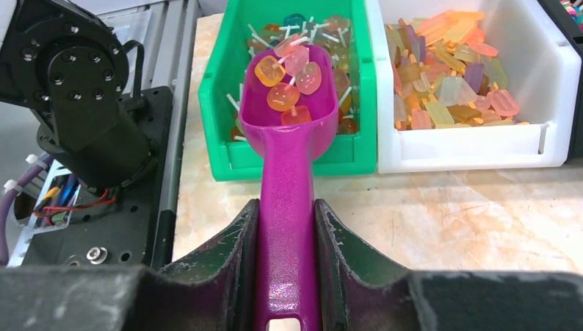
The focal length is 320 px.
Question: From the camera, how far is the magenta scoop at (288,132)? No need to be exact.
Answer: 16 centimeters

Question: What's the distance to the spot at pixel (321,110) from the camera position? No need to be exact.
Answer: 21 centimeters

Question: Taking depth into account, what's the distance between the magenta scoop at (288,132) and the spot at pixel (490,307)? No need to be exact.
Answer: 14 centimeters

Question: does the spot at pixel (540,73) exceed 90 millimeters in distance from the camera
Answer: yes

